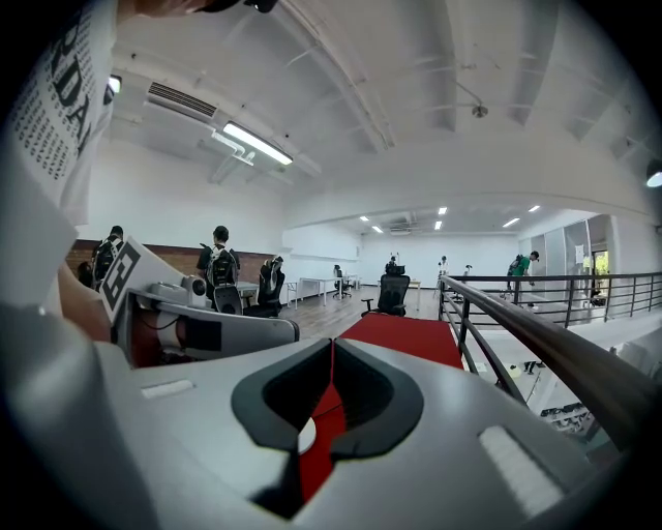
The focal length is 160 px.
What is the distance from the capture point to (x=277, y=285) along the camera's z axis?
7.526ft

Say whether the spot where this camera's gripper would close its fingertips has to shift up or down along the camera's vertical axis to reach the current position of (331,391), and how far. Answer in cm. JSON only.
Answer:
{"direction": "down", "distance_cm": 34.7}

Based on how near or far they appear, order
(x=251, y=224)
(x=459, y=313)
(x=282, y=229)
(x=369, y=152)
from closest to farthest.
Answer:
(x=459, y=313)
(x=369, y=152)
(x=251, y=224)
(x=282, y=229)

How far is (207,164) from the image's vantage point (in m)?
2.159

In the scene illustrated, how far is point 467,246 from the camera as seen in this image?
4.268 metres

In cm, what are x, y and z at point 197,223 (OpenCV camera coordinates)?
(-243.9, -72.2, 218.6)

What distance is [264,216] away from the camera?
332.7cm

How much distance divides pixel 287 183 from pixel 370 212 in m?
2.254

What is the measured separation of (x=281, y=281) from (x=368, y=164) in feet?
8.422

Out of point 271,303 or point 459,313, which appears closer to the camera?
point 459,313

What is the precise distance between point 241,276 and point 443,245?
6016mm

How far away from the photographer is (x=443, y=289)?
77.36 inches

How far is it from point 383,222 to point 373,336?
4.689m

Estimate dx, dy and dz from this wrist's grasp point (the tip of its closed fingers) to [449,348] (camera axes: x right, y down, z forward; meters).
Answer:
(0.546, 0.344, 0.470)

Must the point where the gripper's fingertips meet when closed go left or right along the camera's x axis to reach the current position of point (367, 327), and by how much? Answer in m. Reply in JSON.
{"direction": "right", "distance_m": 0.211}

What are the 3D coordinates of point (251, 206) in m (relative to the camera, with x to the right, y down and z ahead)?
(-1.809, -1.255, 3.065)

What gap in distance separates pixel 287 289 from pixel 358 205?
8.651 ft

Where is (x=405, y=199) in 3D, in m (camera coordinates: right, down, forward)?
(1.151, -1.035, 2.263)

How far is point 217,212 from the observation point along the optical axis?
97.88 inches

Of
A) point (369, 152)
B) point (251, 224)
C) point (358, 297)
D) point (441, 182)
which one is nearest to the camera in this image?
point (441, 182)

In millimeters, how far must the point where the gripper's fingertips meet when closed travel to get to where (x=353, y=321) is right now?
2930

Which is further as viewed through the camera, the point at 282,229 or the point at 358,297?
the point at 358,297

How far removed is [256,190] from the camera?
3.105 meters

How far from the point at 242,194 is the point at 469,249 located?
6.674 metres

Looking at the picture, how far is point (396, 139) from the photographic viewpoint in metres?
2.164

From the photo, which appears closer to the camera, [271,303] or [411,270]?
[271,303]

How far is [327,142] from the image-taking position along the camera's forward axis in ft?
7.513
